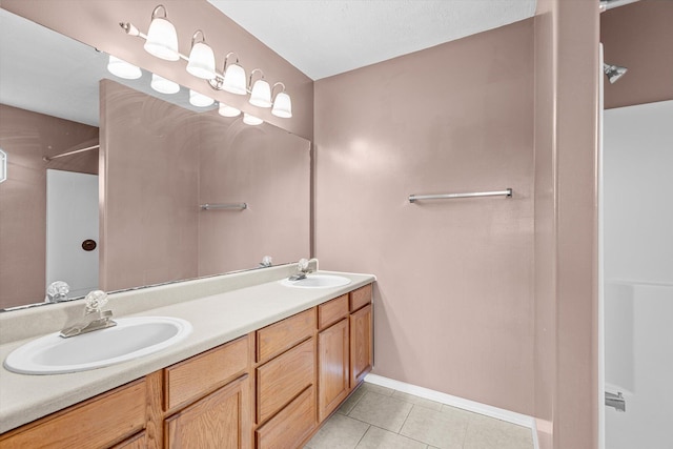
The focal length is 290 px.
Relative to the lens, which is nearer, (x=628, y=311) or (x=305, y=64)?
(x=628, y=311)

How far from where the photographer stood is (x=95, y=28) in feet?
3.95

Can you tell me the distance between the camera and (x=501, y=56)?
1850mm

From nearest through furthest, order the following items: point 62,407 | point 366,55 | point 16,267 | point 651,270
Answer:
point 62,407 < point 16,267 < point 651,270 < point 366,55

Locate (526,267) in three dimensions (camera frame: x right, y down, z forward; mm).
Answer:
(1156, 263, 1775)

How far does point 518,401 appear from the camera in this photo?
1795 millimetres

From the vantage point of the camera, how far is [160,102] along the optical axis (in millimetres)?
1431

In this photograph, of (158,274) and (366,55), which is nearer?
(158,274)

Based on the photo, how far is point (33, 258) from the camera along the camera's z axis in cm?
106

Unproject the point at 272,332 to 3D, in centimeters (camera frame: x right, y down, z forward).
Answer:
(-28, 48, 129)

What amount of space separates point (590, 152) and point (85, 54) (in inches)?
71.2

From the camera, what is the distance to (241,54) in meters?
1.87

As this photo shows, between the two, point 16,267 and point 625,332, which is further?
point 625,332

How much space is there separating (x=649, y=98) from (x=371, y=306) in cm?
196

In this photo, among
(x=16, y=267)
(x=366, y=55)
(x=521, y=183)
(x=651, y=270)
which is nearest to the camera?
(x=16, y=267)

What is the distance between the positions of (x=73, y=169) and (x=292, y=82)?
1645 mm

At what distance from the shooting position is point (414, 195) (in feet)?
6.90

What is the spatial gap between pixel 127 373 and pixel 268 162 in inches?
62.2

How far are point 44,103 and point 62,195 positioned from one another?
1.12ft

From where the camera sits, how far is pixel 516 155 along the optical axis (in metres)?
1.79

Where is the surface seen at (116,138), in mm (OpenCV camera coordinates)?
(-948, -371, 1254)

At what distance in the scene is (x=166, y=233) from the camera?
1481 millimetres

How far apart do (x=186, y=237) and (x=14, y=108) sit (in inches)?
31.2
